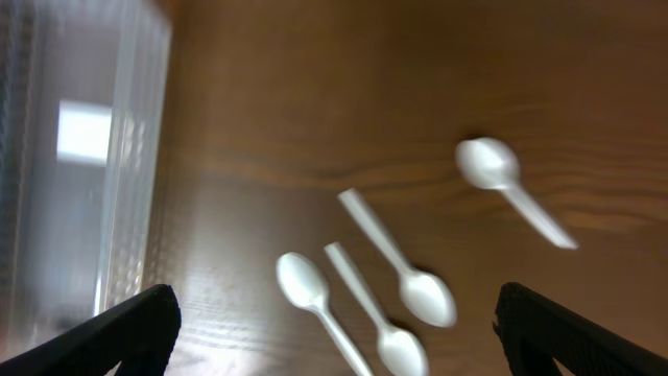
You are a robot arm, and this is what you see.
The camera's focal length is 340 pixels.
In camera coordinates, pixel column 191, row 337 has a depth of 33.7cm.
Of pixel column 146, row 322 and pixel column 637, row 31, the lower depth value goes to pixel column 146, row 322.
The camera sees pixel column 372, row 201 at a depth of 34.2cm.
